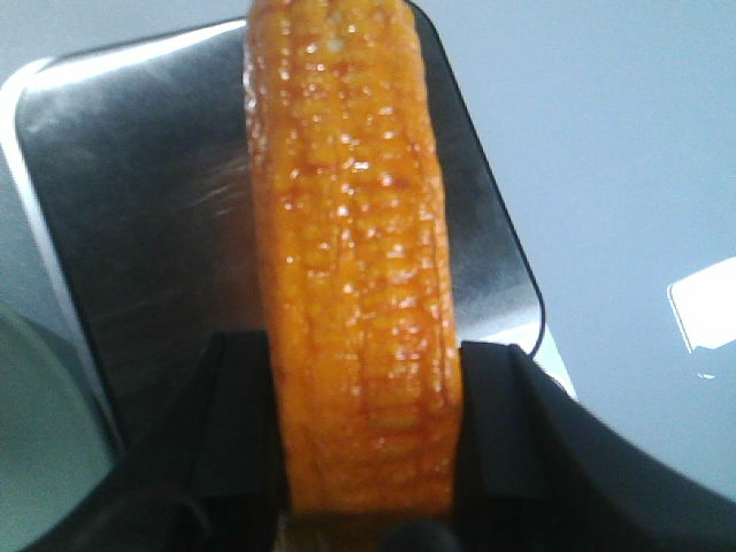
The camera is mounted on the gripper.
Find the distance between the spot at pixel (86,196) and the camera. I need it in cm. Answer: Estimated at 15.7 cm.
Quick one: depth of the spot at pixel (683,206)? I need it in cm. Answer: Its depth is about 27.0 cm.
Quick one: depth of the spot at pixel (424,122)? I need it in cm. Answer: The depth is 10.3 cm.
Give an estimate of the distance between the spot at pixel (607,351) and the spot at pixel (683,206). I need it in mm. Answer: They're about 83 mm apart.
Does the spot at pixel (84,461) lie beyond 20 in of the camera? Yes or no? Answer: No.
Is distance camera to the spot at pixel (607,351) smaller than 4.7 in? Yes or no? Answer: No.
